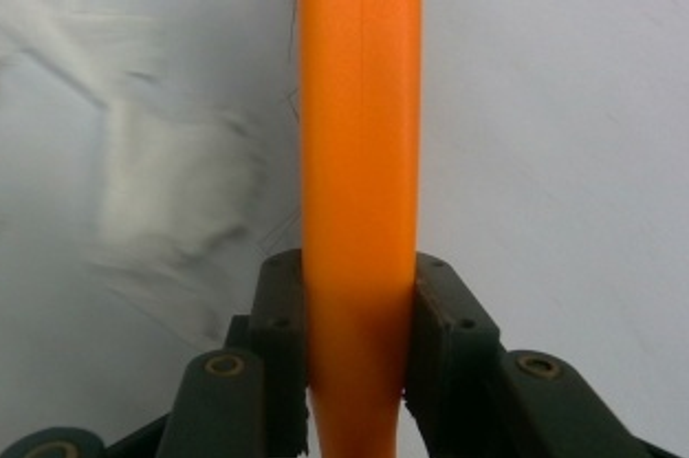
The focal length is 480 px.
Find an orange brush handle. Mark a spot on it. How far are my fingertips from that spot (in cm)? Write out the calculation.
Where the fingertips would meet: pixel (347, 291), depth ≈ 11.2 cm
Orange brush handle: pixel (359, 34), depth ≈ 7.8 cm
Ahead = object depth - fingertip depth = 7.8 - 11.2 = -3.4 cm
Right of the fingertips ≈ -0.1 cm
Down from the fingertips ≈ -4.4 cm
Straight-line distance = √(ahead² + right² + down²) = √((-3.4)² + (-0.1)² + (-4.4)²) = 5.6 cm
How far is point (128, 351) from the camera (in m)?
0.15
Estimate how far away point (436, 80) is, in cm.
16.6
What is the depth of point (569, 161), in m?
0.18
